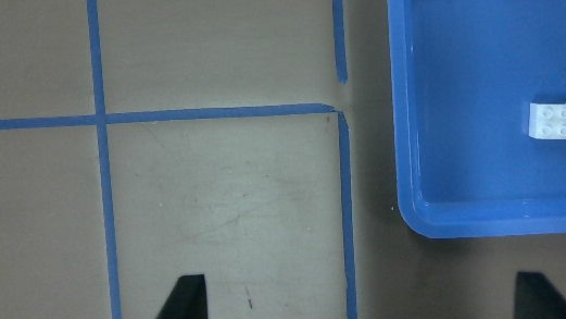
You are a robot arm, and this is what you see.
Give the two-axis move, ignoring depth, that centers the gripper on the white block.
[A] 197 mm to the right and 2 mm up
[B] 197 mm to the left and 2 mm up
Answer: A
